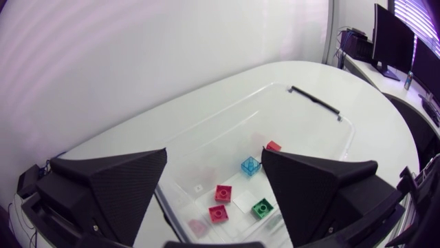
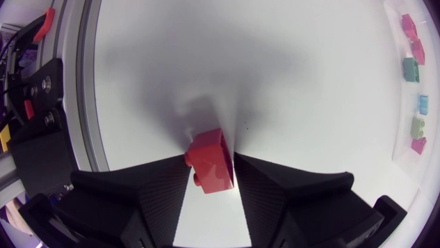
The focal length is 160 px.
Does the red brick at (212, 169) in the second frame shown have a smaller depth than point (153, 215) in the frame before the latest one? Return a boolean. True
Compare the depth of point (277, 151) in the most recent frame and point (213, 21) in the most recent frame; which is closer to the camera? Point (213, 21) in the most recent frame.
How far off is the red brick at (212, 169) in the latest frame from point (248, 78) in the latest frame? About 0.065 m.
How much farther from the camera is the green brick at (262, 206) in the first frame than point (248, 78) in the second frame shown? 0.143 m.
